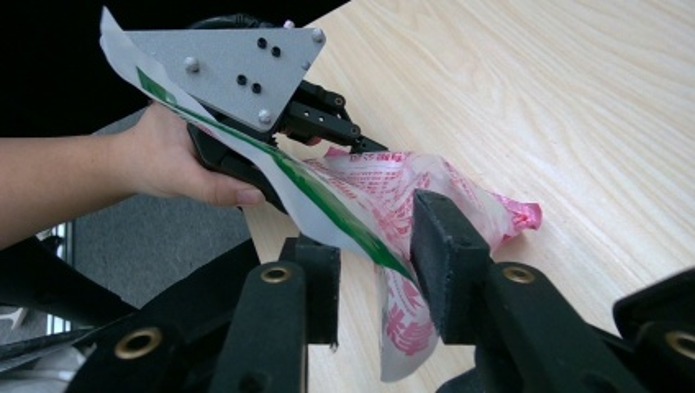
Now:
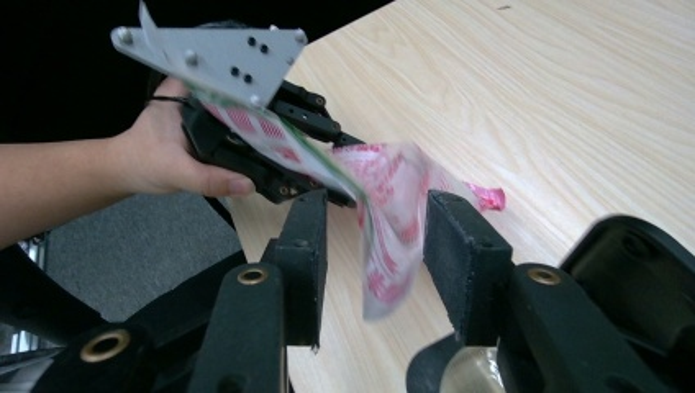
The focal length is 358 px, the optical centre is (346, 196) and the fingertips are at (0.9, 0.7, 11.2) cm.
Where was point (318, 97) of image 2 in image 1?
[337, 96]
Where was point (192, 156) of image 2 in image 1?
[198, 162]
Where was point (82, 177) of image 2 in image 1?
[86, 177]
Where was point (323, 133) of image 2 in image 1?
[341, 137]
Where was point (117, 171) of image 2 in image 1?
[121, 172]
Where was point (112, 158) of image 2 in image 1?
[115, 158]
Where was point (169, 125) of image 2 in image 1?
[174, 126]
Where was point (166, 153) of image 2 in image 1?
[171, 157]
